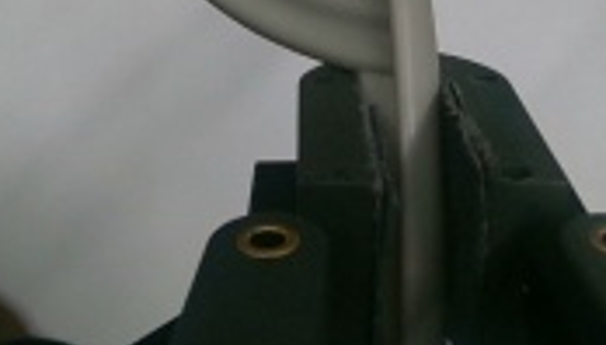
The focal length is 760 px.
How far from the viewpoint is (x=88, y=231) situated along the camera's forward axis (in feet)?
1.077

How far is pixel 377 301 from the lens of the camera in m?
0.082

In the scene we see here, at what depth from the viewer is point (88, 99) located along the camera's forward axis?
35.4 centimetres

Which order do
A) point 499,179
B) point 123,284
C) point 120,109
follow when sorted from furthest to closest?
point 120,109 → point 123,284 → point 499,179

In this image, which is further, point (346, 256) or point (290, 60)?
point (290, 60)

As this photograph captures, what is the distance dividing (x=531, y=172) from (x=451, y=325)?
20 millimetres

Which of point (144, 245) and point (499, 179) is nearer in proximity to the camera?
point (499, 179)

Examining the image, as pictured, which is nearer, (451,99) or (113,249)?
(451,99)

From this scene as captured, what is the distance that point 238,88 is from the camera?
0.360m

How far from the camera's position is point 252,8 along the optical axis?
0.094 meters

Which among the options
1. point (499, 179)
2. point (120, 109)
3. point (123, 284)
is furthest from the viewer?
point (120, 109)

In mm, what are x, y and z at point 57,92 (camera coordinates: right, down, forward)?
(-115, -38, 356)

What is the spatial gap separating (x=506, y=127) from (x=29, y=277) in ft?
0.898

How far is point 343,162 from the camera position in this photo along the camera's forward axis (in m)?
0.082

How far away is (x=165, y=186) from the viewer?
33.8cm

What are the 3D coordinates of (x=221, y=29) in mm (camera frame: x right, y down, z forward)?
(-41, -72, 373)

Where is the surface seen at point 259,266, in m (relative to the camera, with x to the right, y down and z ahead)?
(-0.004, 0.008, 0.070)

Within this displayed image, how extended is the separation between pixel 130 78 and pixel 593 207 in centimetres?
22.3

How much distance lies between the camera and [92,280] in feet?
1.050

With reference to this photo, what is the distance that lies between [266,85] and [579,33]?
16.6 centimetres

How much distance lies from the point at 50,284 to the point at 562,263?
0.923ft

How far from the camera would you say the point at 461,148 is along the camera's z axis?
84 millimetres
